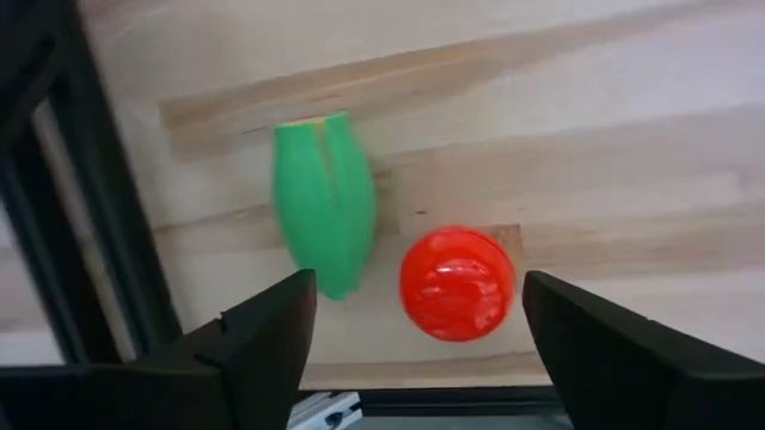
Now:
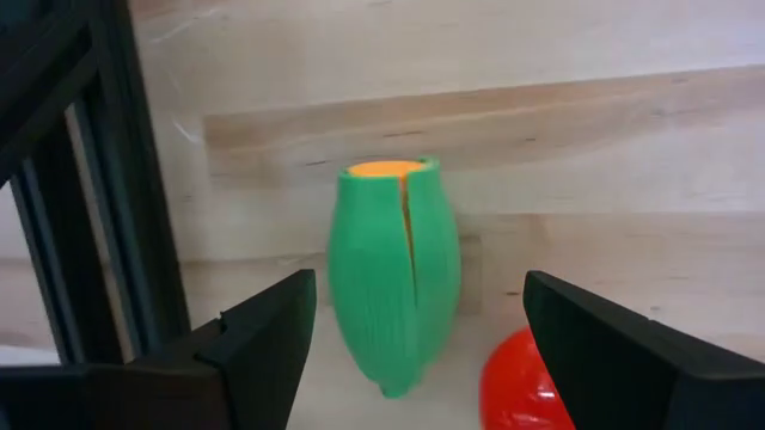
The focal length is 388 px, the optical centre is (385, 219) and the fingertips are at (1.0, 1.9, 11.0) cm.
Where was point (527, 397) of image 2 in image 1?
[431, 275]
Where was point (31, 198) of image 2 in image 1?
[12, 194]
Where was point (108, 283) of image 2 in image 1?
[88, 259]
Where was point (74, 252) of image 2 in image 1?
[57, 236]
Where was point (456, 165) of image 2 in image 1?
[364, 118]
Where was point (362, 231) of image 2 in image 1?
[296, 172]
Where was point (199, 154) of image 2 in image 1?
[157, 134]
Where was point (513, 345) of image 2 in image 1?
[418, 243]
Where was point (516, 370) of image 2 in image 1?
[422, 259]
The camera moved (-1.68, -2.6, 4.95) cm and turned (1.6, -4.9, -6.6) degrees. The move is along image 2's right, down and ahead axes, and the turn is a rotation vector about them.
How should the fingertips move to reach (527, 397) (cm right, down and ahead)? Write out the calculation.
Match in image 1: (431, 275)
Lens distortion: small
Without the rotation = (431, 275) rotated by (-1.6, 4.9, 6.6) degrees = (458, 294)
Shift in y = 294 − 397 = -103 px
Pixels from centre = 294 − 219 = 75 px
Depth = (focal length × move down − pixels from centre × move ahead) ÷ shift = (388 × (-2.6) − 75 × 4.95) ÷ (-103) = (-1008.8 − 371.25) ÷ (-103) = -1380.05 ÷ (-103) = 13.4 cm
Right of the camera = (x − centre x) × depth ÷ focal length = (527 − 385) × 13.4 ÷ 388 = 4.9 cm
Down from the camera = (y − centre y) × depth ÷ focal length = (397 − 219) × 13.4 ÷ 388 = 6.1 cm
From the fingertips = (right, down, depth) − fingertips = (4.9, 6.1, 13.4) − (1.0, 1.9, 11.0) = (3.9, 4.2, 2.4) cm
If I closed now, would that point be between the fingertips? no
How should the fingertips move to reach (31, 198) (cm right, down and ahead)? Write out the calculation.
Match in image 1: (12, 194)
Lens distortion: small
Without the rotation = (12, 194) rotated by (-1.6, 4.9, 6.6) degrees = (76, 169)
Shift in x = 76 − 31 = 45 px
Pixels from centre = 76 − 385 = -309 px
Depth = (focal length × move right − pixels from centre × move ahead) ÷ shift = (388 × (-1.68) − (-309) × 4.95) ÷ 45 = (-651.84 − (-1529.55)) ÷ 45 = 877.71 ÷ 45 = 19.5 cm
Right of the camera ≈ -18.0 cm
Down from the camera ≈ -1.0 cm
From the fingertips = (right, down, depth) − fingertips = (-18.0, -1.0, 19.5) − (1.0, 1.9, 11.0) = (-19.0, -2.9, 8.5) cm
If I closed now, would that point be between the fingertips? no
